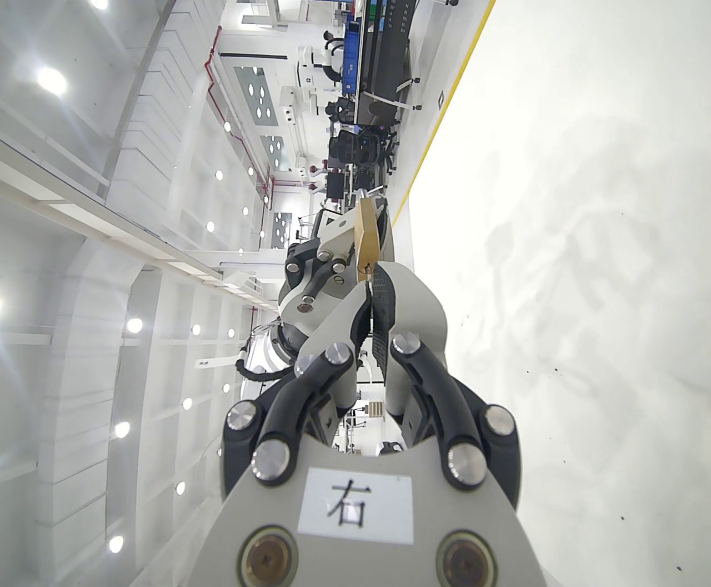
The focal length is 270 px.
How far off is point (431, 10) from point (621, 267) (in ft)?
11.793

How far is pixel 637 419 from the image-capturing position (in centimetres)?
15.3

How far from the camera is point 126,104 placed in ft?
11.076

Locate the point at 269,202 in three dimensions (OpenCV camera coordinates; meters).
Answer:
(-2.355, -2.001, 6.882)

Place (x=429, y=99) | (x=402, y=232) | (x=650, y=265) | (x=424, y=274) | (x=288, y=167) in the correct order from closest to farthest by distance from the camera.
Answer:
(x=650, y=265) → (x=424, y=274) → (x=429, y=99) → (x=402, y=232) → (x=288, y=167)

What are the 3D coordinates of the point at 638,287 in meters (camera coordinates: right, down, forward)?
(0.174, 0.005, 0.156)

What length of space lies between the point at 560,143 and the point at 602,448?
239 millimetres

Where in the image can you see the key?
(367, 277)

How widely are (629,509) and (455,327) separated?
0.280 metres

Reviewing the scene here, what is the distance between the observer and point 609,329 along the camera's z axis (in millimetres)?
175

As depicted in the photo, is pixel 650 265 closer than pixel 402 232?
Yes

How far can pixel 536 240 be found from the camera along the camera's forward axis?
0.246 metres

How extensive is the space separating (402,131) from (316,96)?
1597mm

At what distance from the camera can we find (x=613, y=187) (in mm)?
170

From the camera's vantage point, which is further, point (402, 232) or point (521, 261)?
point (402, 232)

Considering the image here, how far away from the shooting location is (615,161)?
16.7 centimetres

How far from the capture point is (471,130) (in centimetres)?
35.5

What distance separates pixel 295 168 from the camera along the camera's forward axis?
6915 mm
